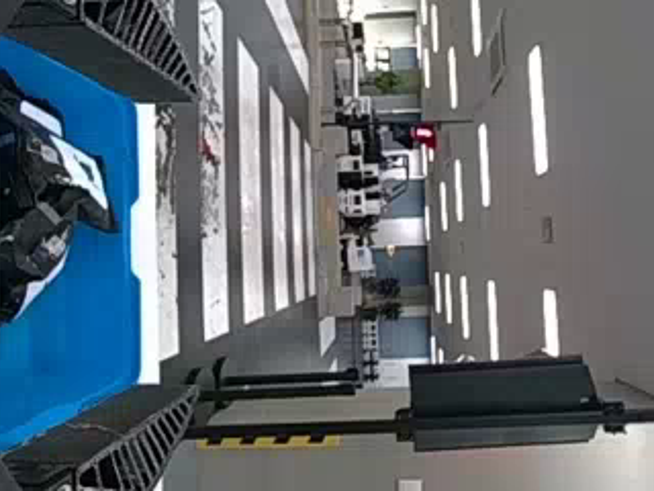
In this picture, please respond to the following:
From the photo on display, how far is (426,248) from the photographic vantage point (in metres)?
12.45

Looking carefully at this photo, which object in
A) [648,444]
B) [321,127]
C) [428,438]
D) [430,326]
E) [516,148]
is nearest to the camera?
[428,438]

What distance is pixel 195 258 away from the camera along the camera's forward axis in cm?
260.5

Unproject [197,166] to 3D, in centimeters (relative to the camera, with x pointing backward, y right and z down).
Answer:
(-269.8, -75.9, -46.7)

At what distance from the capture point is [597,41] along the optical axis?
2978mm

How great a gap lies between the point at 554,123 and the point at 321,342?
14.943 ft

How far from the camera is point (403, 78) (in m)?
12.22

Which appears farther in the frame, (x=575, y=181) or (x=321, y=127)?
(x=321, y=127)

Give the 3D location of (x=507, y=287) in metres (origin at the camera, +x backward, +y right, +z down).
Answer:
(-5.499, 2.332, 0.542)

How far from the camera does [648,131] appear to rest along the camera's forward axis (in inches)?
96.01

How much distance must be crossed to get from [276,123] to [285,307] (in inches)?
76.49

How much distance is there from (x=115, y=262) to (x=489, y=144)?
20.752ft

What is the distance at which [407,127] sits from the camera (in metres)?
7.91

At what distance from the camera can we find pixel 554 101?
12.446 feet

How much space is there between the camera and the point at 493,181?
19.743 ft

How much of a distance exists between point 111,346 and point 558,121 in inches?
162.58

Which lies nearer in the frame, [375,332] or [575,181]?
[575,181]

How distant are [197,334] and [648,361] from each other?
272.0 cm

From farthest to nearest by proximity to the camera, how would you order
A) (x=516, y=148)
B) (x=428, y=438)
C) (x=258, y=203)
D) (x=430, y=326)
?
1. (x=430, y=326)
2. (x=516, y=148)
3. (x=258, y=203)
4. (x=428, y=438)

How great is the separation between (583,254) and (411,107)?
380.24 inches

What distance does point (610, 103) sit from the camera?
2867mm

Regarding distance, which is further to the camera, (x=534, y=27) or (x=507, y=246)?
(x=507, y=246)

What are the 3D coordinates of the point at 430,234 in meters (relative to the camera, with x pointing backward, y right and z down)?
(-12.306, 2.936, -0.317)
